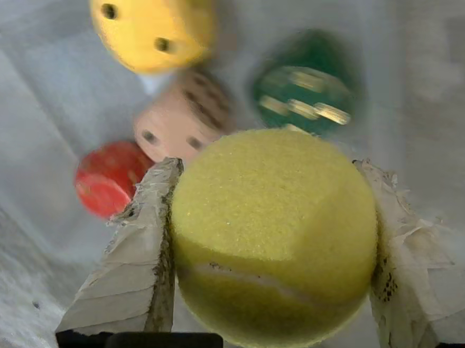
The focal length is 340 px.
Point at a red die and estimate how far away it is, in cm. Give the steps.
Pixel: (113, 167)
Edges: (88, 210), (129, 141)
Apparent size = sqrt((129 - 88)^2 + (210 - 141)^2) = 80 px
Physical size ≈ 6.4 cm
Depth = focal length * physical size / apparent size = 340 * 6.4 / 80 = 27.2 cm
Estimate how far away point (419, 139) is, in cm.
23.3
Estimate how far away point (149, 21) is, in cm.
17.3
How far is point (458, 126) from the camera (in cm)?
22.1
